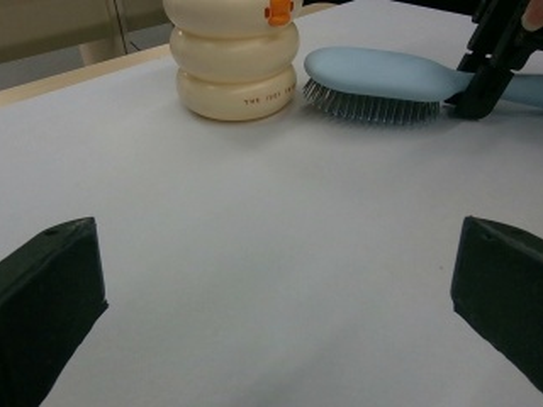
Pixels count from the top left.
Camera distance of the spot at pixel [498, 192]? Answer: Around 24.2 centimeters.
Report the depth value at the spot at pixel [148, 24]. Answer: It's about 151.5 centimeters away.
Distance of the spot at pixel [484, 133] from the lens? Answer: The depth is 29.8 centimeters.
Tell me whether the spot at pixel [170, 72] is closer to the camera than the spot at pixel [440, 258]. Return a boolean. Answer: False
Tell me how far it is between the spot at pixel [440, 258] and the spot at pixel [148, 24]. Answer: I get 164.7 centimeters.
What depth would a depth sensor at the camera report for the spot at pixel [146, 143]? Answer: About 27.4 centimeters from the camera.
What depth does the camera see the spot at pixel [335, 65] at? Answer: Maybe 28.9 centimeters.
